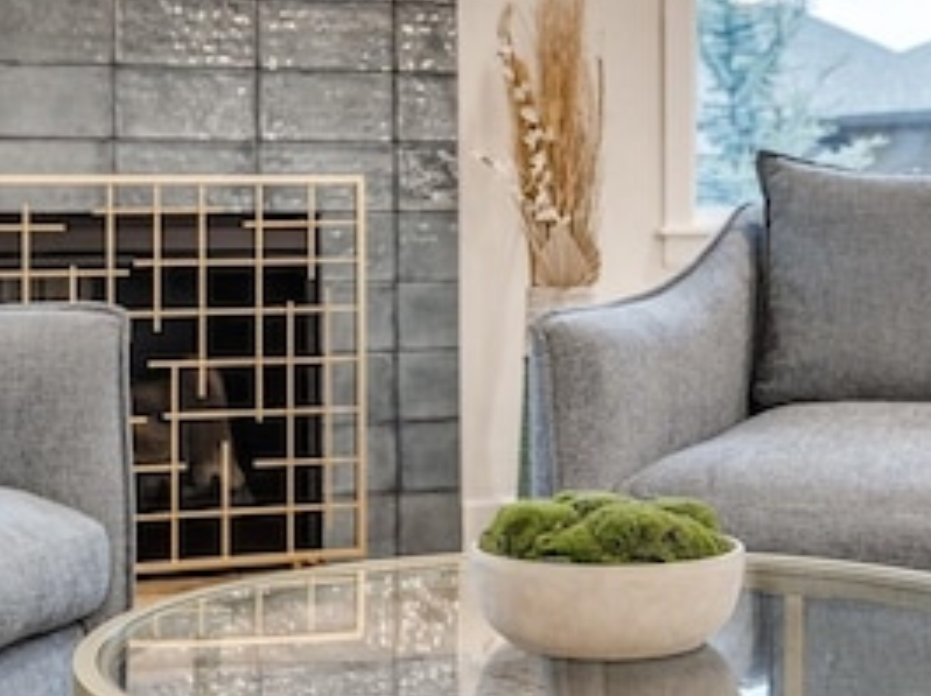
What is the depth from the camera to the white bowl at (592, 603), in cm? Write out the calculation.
Edge pixels: (473, 597), (743, 591)
Actual span across the view ~ 20.7 cm
Apparent span = sqrt((743 - 473)**2 + (597 - 591)**2) = 270 px
Focal length ~ 2020 px
Depth = focal length * actual span / apparent span = 2020 * 20.7 / 270 = 154.9 cm
